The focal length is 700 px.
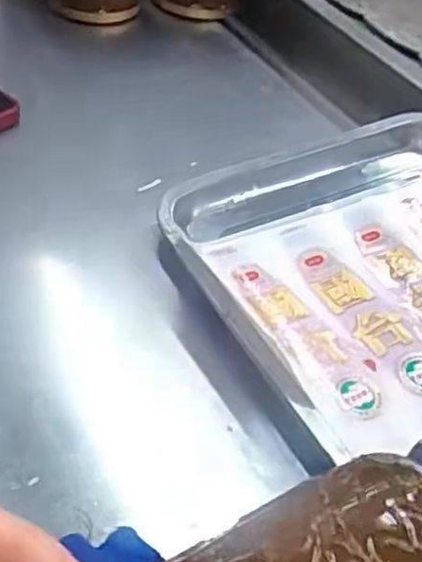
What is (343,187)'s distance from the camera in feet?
1.69

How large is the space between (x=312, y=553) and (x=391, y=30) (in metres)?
0.61

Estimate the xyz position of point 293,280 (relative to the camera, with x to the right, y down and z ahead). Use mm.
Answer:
(51, -1, 443)

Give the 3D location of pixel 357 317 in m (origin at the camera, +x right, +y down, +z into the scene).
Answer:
(0.088, 0.022, 0.428)

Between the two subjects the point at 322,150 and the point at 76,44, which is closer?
the point at 322,150

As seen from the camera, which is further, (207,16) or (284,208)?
(207,16)

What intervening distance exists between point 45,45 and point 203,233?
1.089ft

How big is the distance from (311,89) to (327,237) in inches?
8.69

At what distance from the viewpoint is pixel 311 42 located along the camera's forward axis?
25.71 inches

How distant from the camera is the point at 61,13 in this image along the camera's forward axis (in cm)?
66.7

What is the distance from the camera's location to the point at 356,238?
47.6 centimetres

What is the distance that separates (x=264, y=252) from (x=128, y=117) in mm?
308

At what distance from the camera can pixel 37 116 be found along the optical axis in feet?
2.33

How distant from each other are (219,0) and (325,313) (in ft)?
1.39

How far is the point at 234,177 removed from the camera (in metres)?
0.48

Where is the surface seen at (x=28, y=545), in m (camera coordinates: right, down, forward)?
(-0.045, 0.065, 0.169)

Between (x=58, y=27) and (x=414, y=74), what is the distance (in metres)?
0.34

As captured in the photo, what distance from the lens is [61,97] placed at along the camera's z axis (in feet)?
2.32

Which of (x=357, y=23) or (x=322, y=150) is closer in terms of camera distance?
(x=322, y=150)

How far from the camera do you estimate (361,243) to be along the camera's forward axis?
0.47m

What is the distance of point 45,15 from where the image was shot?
2.179 ft
